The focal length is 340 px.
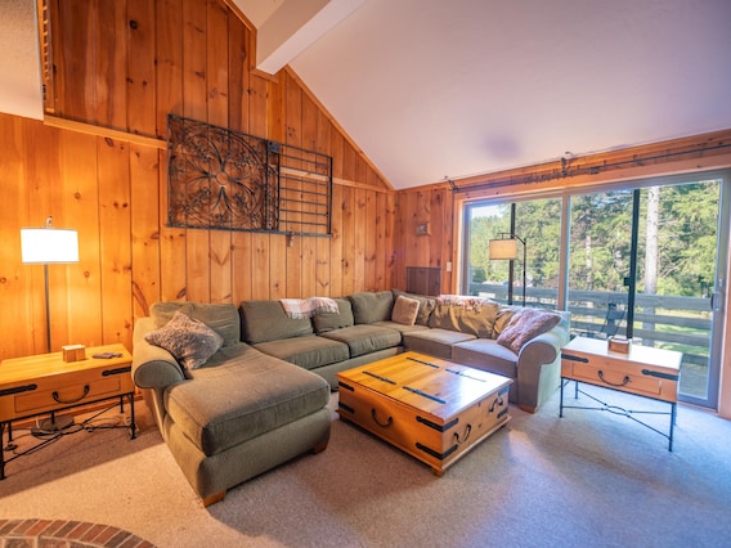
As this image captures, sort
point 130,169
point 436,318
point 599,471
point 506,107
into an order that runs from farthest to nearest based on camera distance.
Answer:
point 436,318 > point 506,107 > point 130,169 > point 599,471

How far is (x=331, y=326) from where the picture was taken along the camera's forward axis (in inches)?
144

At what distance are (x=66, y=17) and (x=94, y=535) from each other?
3293 mm

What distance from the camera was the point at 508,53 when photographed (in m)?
2.68

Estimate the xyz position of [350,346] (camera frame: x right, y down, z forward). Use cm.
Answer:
(-16, 70, 325)

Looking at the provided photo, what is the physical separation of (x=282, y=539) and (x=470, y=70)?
3501mm

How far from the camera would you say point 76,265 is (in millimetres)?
2441

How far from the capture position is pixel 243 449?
173 centimetres

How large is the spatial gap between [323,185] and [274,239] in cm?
97

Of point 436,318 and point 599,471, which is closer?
point 599,471

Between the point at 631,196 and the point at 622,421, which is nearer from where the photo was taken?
the point at 622,421

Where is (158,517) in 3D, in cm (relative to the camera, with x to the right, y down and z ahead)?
(-100, 118, 157)

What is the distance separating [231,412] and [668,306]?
3790 mm

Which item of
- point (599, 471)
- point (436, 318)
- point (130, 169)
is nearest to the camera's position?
point (599, 471)

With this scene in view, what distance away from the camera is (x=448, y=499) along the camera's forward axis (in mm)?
1786

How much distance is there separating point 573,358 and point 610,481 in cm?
87

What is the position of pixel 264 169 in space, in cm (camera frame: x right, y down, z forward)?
(-106, -108, 342)

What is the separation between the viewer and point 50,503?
162cm

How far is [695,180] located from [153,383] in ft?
14.6

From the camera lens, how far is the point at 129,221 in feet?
8.72

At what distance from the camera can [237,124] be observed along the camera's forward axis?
3.25 m

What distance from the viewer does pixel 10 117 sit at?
2.16 metres

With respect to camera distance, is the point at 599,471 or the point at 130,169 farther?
the point at 130,169
